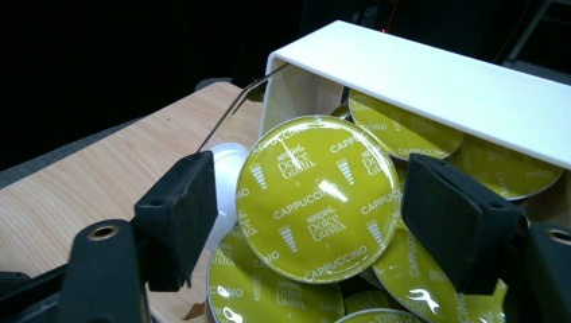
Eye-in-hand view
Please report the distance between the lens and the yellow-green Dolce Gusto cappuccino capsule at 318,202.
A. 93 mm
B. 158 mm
A. 93 mm

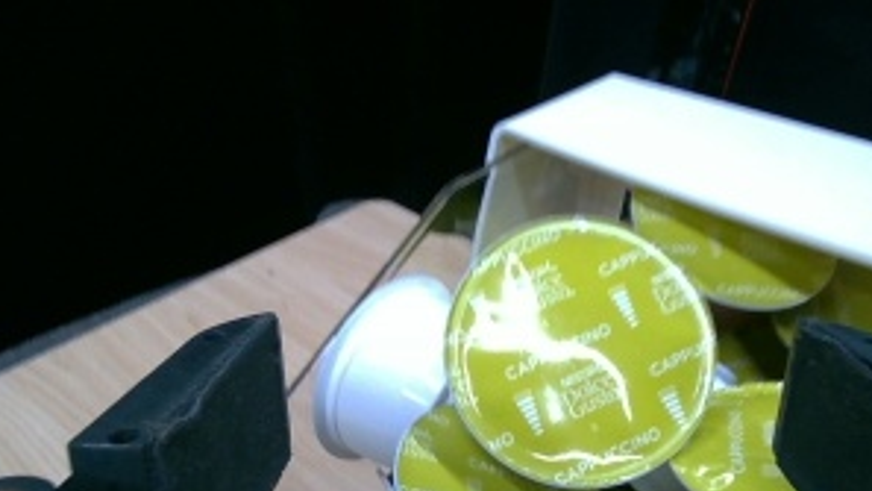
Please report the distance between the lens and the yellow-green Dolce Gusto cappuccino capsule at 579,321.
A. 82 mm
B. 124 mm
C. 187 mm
B. 124 mm

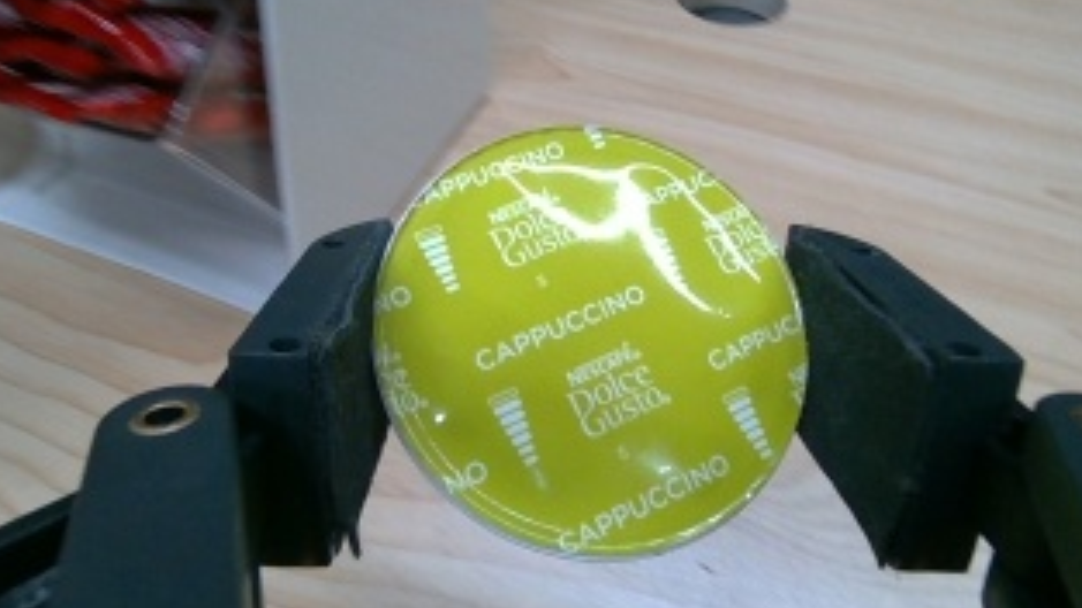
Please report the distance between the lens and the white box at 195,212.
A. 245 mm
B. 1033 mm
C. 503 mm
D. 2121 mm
A. 245 mm

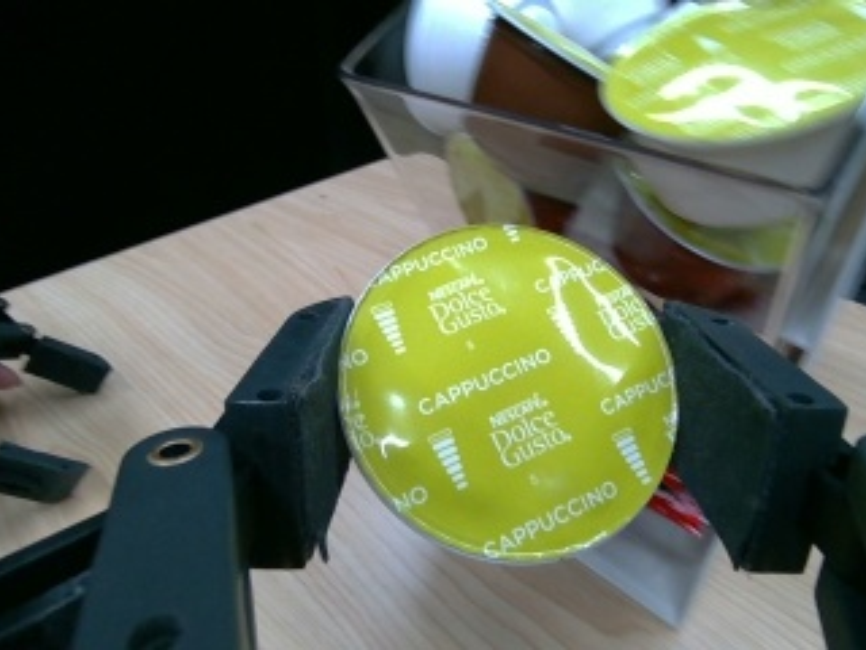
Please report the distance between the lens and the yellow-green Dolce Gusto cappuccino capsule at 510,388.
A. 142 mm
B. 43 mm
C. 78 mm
C. 78 mm

